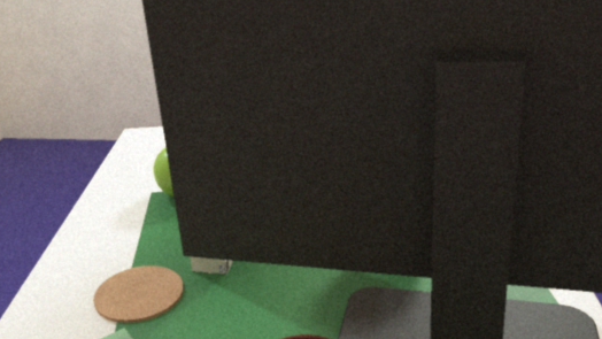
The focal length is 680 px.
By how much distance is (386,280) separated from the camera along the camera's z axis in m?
0.723

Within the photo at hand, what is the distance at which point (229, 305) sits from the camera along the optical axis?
697mm

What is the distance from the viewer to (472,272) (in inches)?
21.03

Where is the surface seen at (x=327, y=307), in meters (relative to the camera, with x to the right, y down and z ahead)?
(0.026, 0.138, 0.686)

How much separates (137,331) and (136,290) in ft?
0.219

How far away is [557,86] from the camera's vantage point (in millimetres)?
486

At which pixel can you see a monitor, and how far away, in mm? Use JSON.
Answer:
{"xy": [345, 118], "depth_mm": 529}

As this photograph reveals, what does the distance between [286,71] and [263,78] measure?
2.0 cm

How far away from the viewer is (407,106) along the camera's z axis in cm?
51.4

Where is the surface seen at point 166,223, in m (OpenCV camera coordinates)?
(-0.173, 0.070, 0.857)

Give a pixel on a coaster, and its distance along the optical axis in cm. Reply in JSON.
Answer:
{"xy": [138, 294], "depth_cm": 71.3}

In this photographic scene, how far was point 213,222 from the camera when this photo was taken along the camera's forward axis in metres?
0.600

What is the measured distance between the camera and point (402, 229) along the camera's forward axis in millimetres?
561

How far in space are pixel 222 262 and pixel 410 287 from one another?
201 millimetres

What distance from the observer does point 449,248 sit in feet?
1.736
